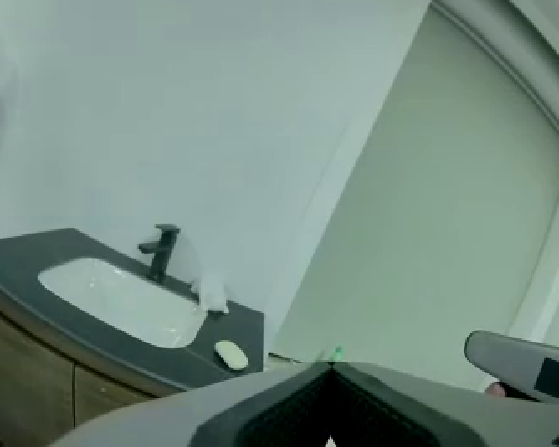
| distance from camera to the soap near 230,354 | 54 cm. |
| pixel 474,297 depth | 115 cm. |
| pixel 255,9 z-depth | 81 cm. |
| sensor-to-pixel 543,205 distance | 114 cm. |
| depth reading for pixel 467,213 | 110 cm. |
